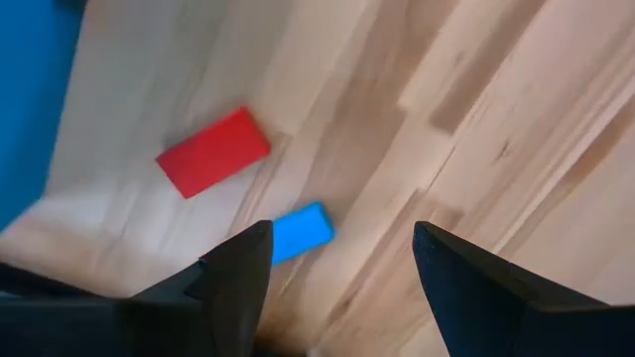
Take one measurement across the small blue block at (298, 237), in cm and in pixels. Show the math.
Physical span ≈ 2.9 cm
Edges: (288, 213), (305, 252)
Span in the image = sqrt((305 - 288)^2 + (252 - 213)^2) = 43 px
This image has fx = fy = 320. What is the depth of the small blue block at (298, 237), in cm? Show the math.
Depth = focal length * physical span / span in the image = 320 * 2.9 / 43 = 21.6 cm
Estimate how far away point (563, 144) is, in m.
0.214
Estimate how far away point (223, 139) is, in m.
0.185
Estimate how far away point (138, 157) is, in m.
0.199
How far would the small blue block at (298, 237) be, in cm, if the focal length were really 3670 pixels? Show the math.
Depth = focal length * physical span / span in the image = 3670 * 2.9 / 43 = 247.5 cm
